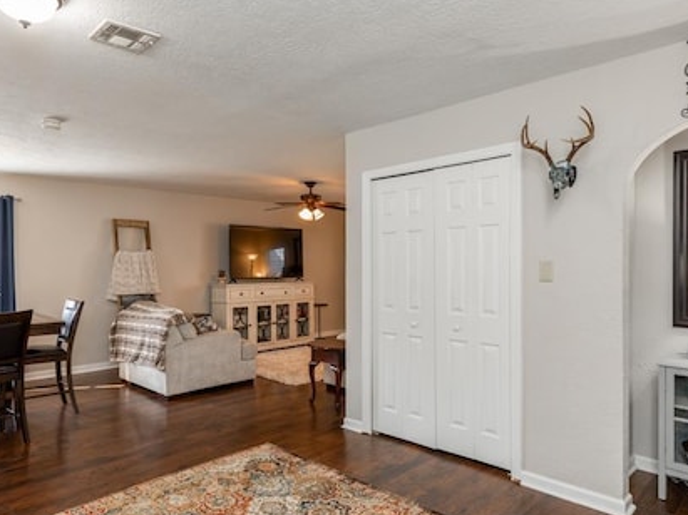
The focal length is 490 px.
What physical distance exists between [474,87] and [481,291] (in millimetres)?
1272

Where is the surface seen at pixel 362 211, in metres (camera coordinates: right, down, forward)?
(0.14, -0.35, 3.93)

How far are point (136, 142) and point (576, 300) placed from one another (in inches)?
146

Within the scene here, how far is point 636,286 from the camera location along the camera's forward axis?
124 inches

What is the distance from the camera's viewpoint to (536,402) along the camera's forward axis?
2930mm

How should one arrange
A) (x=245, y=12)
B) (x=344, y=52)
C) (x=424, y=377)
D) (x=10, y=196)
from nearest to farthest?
1. (x=245, y=12)
2. (x=344, y=52)
3. (x=424, y=377)
4. (x=10, y=196)

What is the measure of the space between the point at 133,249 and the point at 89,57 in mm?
4396

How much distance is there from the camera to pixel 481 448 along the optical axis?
3207 millimetres

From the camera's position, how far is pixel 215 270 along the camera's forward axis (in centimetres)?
759

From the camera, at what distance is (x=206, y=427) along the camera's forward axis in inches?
156

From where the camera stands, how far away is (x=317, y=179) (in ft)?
20.4

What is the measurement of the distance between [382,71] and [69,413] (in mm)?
3958

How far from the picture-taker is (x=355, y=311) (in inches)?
156

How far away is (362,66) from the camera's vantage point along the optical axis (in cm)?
278

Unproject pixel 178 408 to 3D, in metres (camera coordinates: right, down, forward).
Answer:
(-1.55, 1.42, 4.50)

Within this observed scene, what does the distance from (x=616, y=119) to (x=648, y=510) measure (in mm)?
2097

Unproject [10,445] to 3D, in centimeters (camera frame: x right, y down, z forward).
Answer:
(-249, 141, 356)

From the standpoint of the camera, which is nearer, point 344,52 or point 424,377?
point 344,52

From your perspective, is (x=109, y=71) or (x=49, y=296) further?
(x=49, y=296)

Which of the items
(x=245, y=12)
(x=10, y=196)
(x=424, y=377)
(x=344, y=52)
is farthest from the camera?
(x=10, y=196)

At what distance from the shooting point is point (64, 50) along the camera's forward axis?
254cm

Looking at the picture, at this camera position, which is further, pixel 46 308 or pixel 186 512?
pixel 46 308

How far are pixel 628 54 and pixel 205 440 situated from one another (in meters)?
3.65
